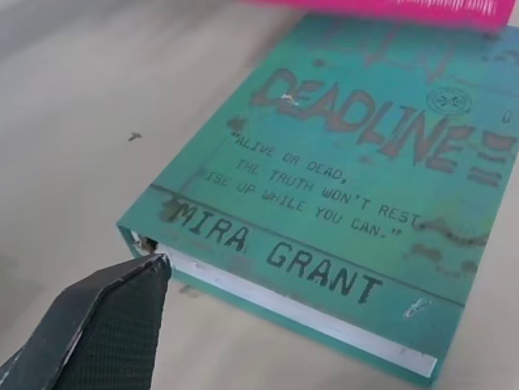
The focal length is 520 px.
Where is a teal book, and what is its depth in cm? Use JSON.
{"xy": [329, 205], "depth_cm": 25.2}
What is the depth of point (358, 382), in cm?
22.9
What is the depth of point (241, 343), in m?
0.25
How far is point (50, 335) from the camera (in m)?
0.07
